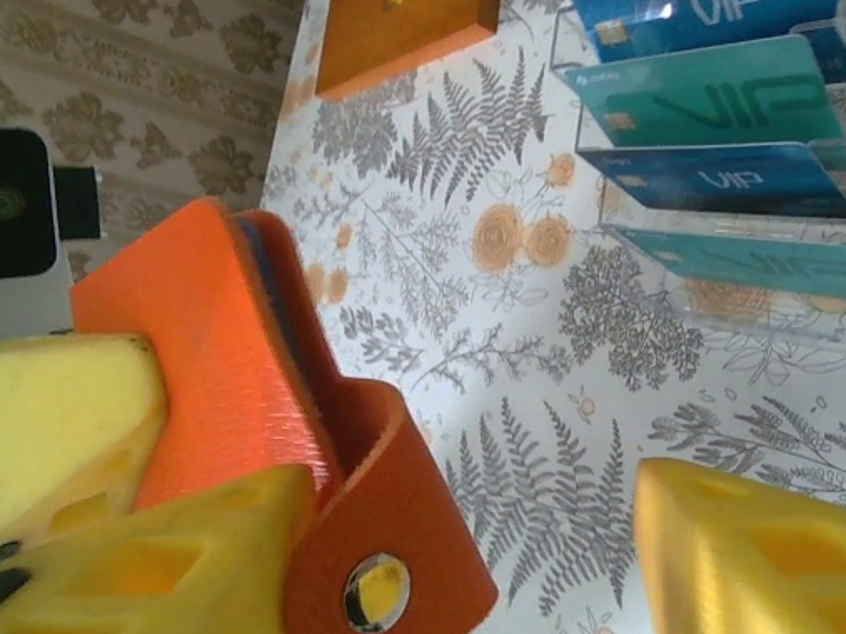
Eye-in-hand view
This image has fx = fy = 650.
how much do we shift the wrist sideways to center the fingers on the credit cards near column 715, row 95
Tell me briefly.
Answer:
It's 3.1 inches right.
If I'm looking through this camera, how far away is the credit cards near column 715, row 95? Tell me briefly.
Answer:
It's roughly 8.1 inches from the lens.
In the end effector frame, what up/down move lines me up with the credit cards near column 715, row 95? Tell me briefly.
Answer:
Moving 1.1 inches up aligns it.
